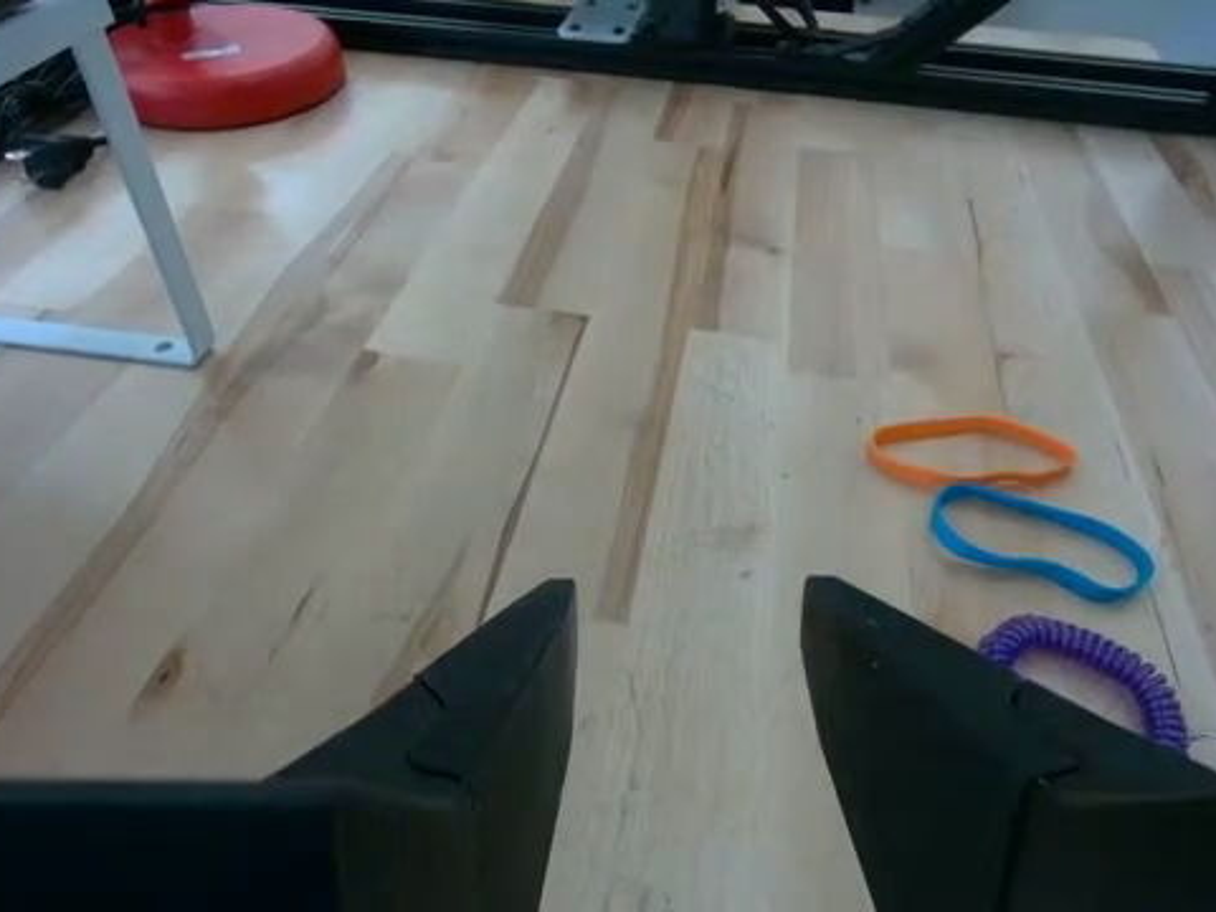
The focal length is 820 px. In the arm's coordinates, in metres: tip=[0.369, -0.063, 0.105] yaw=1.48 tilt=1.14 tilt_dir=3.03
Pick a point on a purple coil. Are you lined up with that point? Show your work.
Purple coil: at (1027, 632)
Going straight down, the gripper lands at: (640, 904)
Error right in the image ≈ 0.119 m
Error up in the image ≈ 0.077 m
Image right, in the arm's axes = (cos(yaw), sin(yaw)) = (cos(1.48), sin(1.48)) = (0.091, 0.996)
Image up, in the arm's axes = (-sin(yaw), cos(yaw)) = (-0.996, 0.091)
Move = error right × image right + error up × image up = 0.119 × (0.091, 0.996) + 0.077 × (-0.996, 0.091) = (-0.066, 0.126) m
New position = tip + move = (0.369, -0.063) + (-0.066, 0.126) = (0.303, 0.063) m
Distance to move = √((-0.066)² + 0.126²) = 0.142 m
Lined up (within 0.02 m)? 0.142 ≥ 0.02, so no
